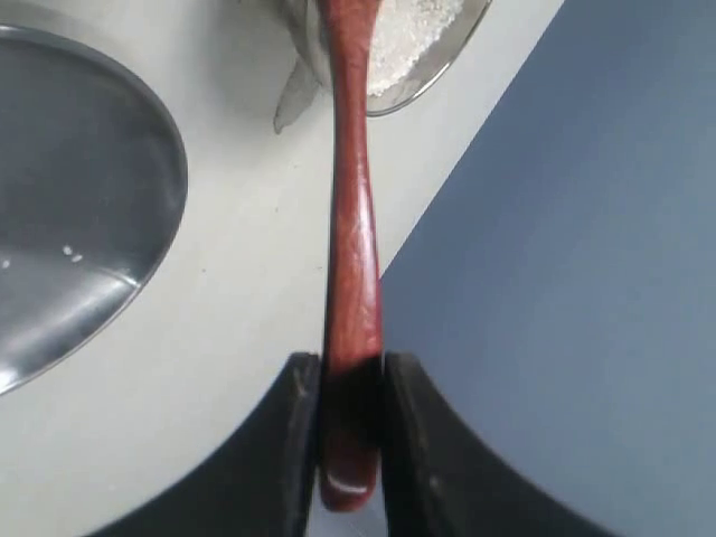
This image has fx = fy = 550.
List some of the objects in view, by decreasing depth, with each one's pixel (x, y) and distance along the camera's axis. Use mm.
1. white rice: [404, 30]; 300 mm
2. dark gray metal plate: [93, 169]; 260 mm

